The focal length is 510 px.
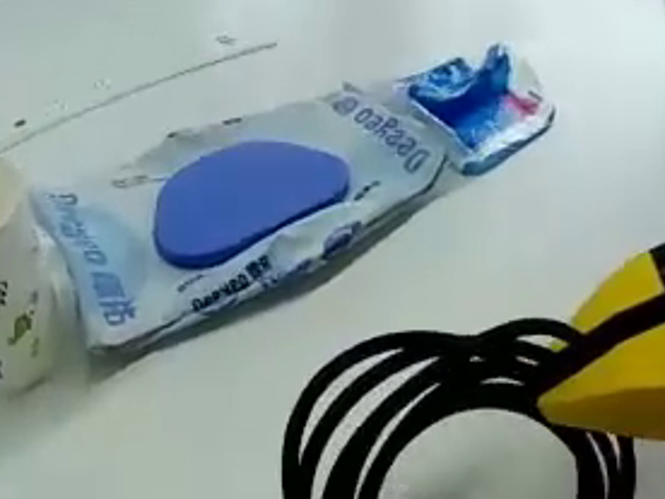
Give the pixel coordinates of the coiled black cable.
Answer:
(449, 456)

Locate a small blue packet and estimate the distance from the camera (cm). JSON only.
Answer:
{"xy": [487, 107], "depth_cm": 35.8}

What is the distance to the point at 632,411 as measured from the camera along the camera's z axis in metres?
0.102

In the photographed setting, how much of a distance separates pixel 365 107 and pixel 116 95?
0.658 feet

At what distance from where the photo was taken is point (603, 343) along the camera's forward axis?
0.121 m

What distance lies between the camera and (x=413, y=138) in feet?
0.944

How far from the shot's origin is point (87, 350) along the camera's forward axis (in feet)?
0.662

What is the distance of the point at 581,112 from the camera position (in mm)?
395

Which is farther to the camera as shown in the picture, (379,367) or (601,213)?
(601,213)

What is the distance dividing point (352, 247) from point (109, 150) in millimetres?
179

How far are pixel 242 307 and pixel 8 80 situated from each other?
1.243 ft

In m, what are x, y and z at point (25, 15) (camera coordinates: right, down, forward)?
(-0.421, -0.339, 0.559)

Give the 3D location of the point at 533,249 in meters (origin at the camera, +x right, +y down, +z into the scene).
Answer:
(0.110, -0.002, 0.262)

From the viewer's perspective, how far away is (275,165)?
0.279 m

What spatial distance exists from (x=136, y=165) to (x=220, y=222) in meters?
0.074

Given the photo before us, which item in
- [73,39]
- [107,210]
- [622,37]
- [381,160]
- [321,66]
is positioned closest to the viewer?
[107,210]

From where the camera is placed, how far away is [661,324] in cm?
10.9

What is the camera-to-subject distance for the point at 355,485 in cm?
12.7

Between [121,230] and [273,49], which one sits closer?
[121,230]
